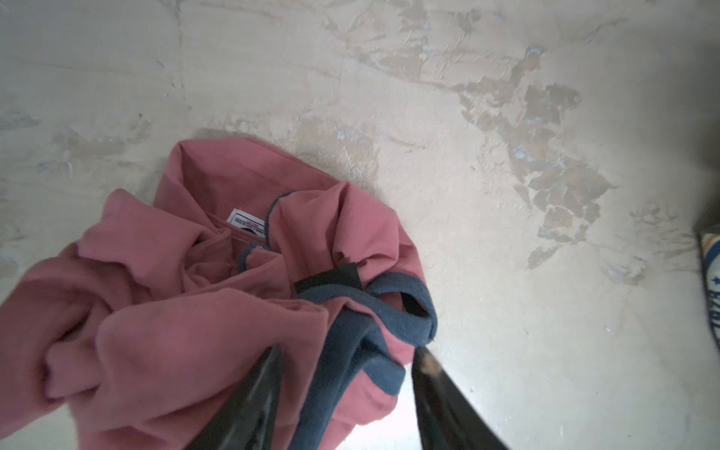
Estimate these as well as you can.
The camera's distance to point x=292, y=278 is greater than its distance to point x=181, y=386 by 5.7 cm.
Point x=462, y=243 appears at a camera distance of 22.1 cm.
Along the camera's viewing axis, point x=368, y=259 is 16.2 cm out.
Between point x=368, y=259 and point x=181, y=386, the distance is 10.7 cm.
Point x=368, y=65 sits 23.0 cm from the camera.
The depth at point x=283, y=154 is 21.0 cm.
